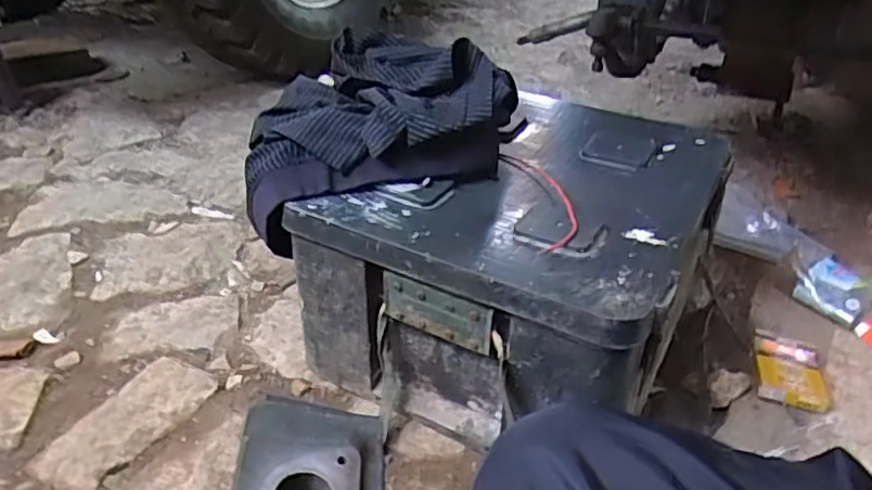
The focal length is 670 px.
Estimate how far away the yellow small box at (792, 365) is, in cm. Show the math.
Edge pixels: (757, 329), (827, 410)
Actual size ≈ 12.1 cm
Size in the image = √((827 − 757)² + (410 − 329)²) = 107 px
Distance = focal length × actual size / size in the image = 670 × 12.1 / 107 = 75.8 cm
